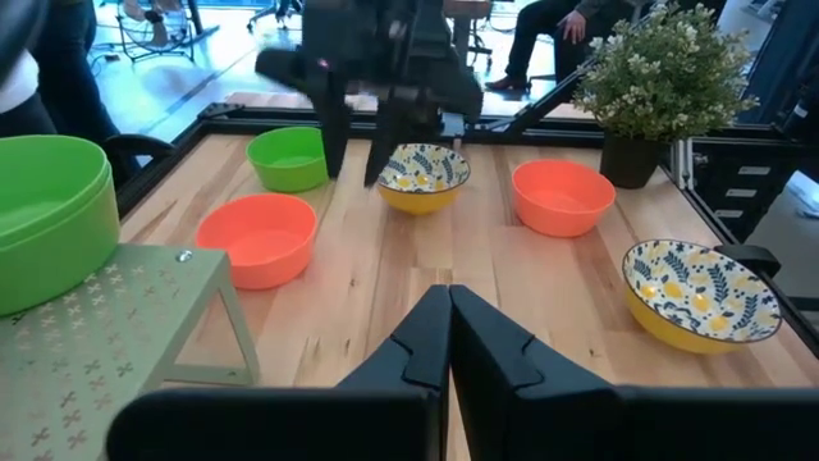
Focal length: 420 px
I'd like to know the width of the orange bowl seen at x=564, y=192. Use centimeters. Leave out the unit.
11.4
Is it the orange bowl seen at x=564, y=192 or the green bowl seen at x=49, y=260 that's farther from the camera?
orange bowl
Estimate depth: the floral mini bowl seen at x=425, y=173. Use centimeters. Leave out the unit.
55.1
